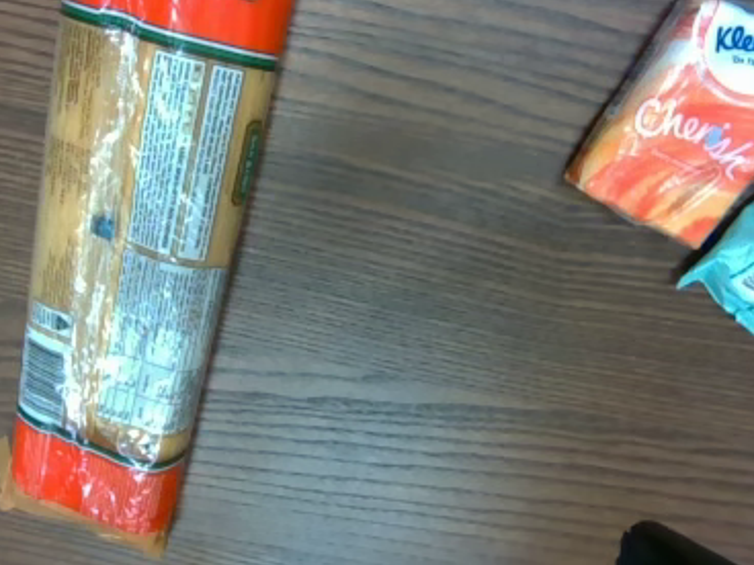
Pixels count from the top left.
If the camera image were mistakenly flipped horizontally, would the small packet at (x=732, y=68) appear to the right or left of the gripper?
(A) right (B) left
Answer: B
Sideways bump of the small packet at (x=732, y=68) with the gripper: trailing edge is left or right, camera view?
(A) left (B) right
Answer: A
